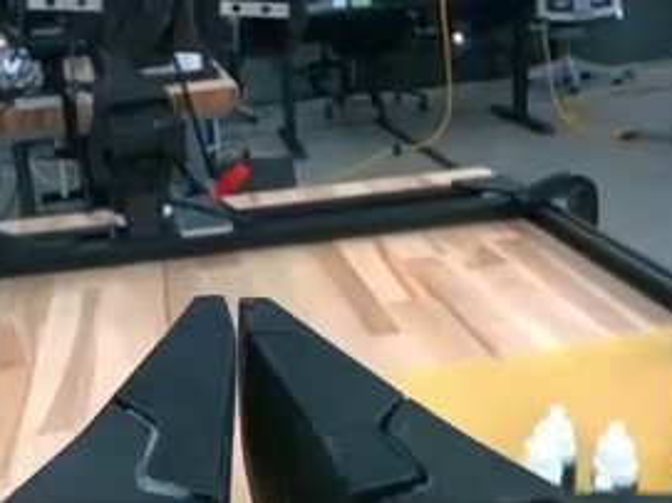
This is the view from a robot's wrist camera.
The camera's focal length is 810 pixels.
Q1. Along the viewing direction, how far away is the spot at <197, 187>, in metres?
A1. About 0.81 metres from the camera.

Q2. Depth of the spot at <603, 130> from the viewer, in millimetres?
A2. Looks like 4847 millimetres.

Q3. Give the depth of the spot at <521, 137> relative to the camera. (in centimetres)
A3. The spot at <521, 137> sits about 476 centimetres away.

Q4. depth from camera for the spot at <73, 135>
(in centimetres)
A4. Roughly 163 centimetres from the viewpoint.

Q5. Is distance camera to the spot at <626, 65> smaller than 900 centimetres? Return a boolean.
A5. true

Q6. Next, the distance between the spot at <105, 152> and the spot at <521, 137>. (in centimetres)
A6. Estimated: 428 centimetres.

